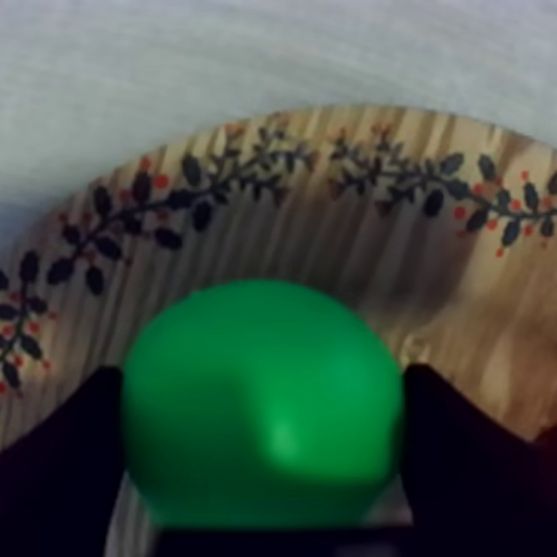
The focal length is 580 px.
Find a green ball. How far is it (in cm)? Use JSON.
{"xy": [261, 391], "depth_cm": 11.1}
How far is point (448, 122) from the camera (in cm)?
15.3
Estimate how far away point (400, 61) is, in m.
0.161
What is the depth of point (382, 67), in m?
0.161
